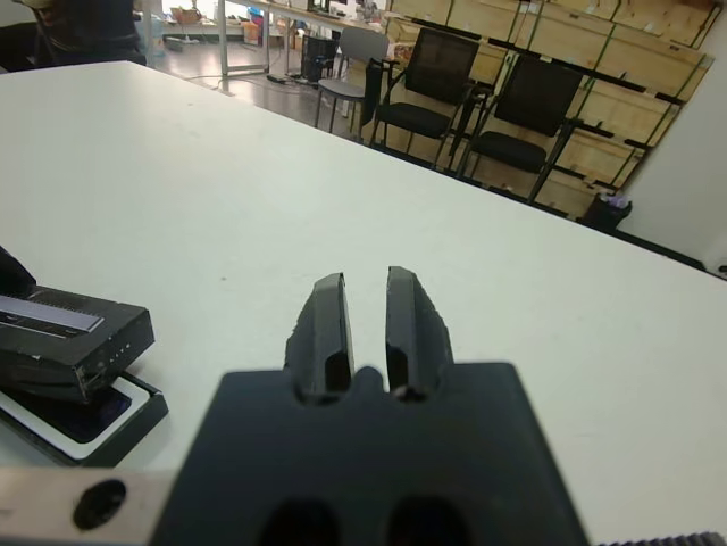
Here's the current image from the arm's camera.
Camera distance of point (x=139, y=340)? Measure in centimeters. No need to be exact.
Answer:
about 19 cm
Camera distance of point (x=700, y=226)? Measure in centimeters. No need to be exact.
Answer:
about 209 cm
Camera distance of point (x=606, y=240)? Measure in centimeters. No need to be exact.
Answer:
about 52 cm
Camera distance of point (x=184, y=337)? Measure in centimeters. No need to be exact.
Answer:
about 24 cm
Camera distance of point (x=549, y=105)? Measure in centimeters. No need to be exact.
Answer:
about 208 cm
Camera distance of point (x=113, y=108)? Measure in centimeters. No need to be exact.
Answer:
about 54 cm
